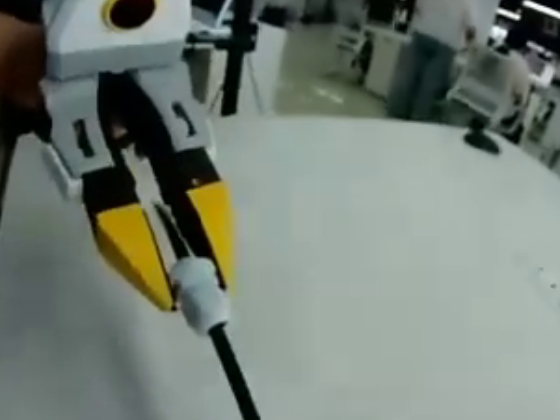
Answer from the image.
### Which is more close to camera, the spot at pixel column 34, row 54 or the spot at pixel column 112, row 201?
The spot at pixel column 112, row 201

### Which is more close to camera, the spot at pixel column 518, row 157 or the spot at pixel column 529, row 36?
The spot at pixel column 518, row 157

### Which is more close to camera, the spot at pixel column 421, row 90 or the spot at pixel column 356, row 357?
The spot at pixel column 356, row 357

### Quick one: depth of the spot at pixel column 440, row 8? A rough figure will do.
2985 millimetres

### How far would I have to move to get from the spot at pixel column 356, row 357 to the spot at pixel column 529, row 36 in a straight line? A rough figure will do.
3903 millimetres

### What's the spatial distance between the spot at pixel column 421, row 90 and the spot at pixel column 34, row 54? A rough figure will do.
3574 millimetres

